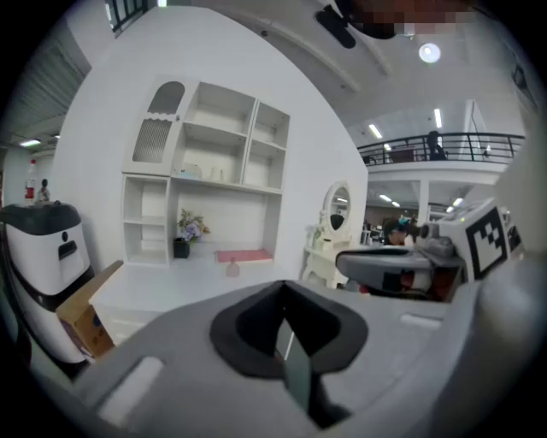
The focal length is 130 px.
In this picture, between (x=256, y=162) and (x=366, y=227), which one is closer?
(x=256, y=162)

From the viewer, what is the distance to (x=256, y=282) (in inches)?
29.11

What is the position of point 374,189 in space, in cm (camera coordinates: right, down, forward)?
(378.8, -107.6, 416.8)

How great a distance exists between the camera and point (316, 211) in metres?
1.568

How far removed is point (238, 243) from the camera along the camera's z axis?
1160 mm

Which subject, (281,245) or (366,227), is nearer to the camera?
(281,245)

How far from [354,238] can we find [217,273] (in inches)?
89.11

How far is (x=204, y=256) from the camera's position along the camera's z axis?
3.152ft

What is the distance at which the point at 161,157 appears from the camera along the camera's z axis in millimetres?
579

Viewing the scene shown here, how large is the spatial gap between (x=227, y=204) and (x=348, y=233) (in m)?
1.782

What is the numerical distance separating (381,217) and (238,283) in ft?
20.072

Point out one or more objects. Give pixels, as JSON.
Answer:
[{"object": "railed balcony", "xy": [444, 147]}]

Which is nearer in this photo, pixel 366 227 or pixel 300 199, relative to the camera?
pixel 300 199

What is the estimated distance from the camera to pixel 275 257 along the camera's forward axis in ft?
3.511

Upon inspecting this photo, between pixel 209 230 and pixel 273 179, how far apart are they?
0.708 metres

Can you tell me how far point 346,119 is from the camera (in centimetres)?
272.5

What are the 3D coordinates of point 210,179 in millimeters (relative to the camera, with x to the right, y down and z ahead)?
(-408, -242, 747)

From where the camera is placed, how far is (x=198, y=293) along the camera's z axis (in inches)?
21.61
